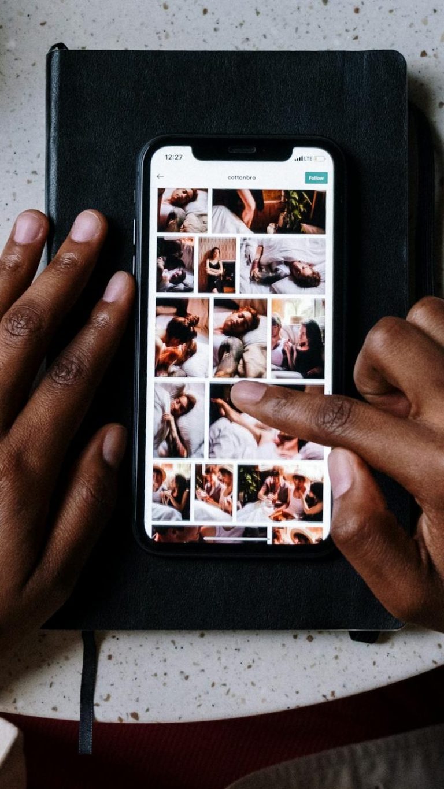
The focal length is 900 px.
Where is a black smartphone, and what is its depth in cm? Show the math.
Position in the image: (228, 332)
Edges: (225, 553), (244, 140)
Span in the image = sqrt((244 - 225)^2 + (553 - 140)^2) = 413 px
Physical span ≈ 15.0 cm
Depth = focal length * physical span / span in the image = 900 * 15.0 / 413 = 32.7 cm
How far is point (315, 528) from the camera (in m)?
0.327
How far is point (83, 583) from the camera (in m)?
0.327
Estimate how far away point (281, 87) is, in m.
0.331
